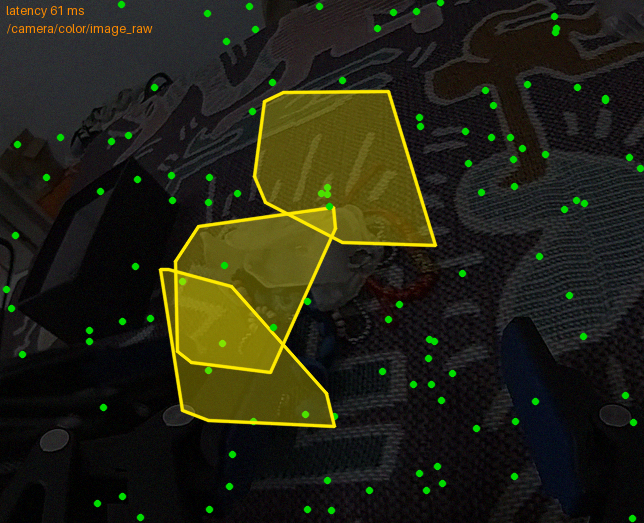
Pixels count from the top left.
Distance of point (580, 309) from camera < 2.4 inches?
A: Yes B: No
B
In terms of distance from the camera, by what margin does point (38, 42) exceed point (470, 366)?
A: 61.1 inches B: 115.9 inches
A
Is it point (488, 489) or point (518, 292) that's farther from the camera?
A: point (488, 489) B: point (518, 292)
B
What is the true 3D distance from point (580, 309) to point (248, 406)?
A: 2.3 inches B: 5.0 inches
B
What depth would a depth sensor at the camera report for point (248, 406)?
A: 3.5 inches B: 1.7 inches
A
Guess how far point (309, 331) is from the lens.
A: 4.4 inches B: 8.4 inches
B
